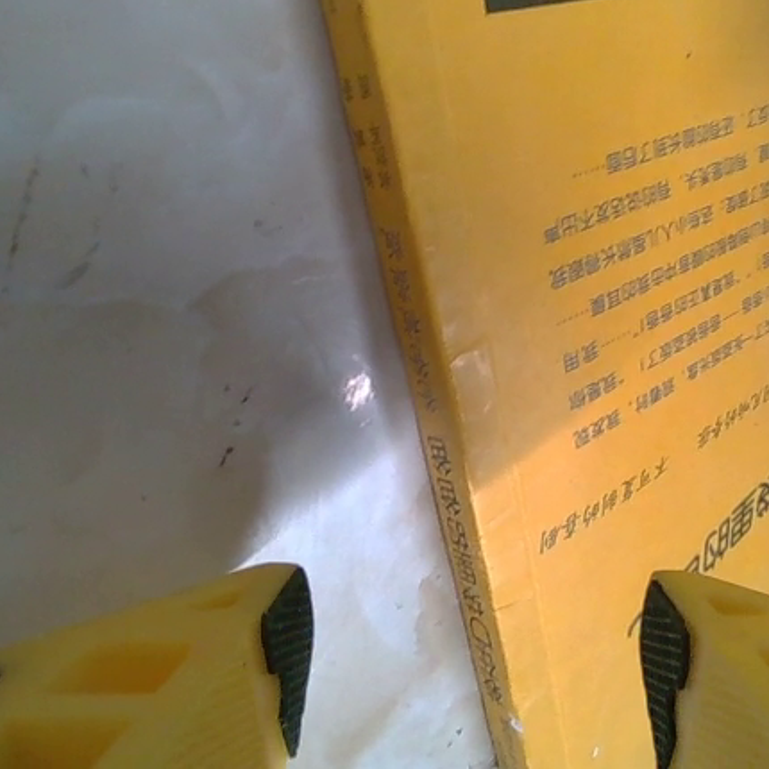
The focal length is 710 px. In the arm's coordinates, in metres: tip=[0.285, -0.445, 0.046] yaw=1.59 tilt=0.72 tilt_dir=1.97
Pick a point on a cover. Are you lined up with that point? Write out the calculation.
Cover: at (718, 233)
Going straight down, the gripper lands at: (370, 529)
Gap right in the picture ~ 0.065 m
Gap up in the picture ~ 0.047 m
Picture right, in the arm's axes = (cos(yaw), sin(yaw)) = (cos(1.59), sin(1.59)) = (-0.019, 1.000)
Picture up, in the arm's axes = (-sin(yaw), cos(yaw)) = (-1.000, -0.019)
Move = gap right * picture right + gap up * picture up = 0.065 * (-0.019, 1.000) + 0.047 * (-1.000, -0.019) = (-0.048, 0.064) m
Goal = tip + move = (0.285, -0.445) + (-0.048, 0.064) = (0.237, -0.381) m
Length of the move = sqrt((-0.048)**2 + 0.064**2) = 0.080 m
Lined up (within 0.02 m)? 0.080 >= 0.02, so no
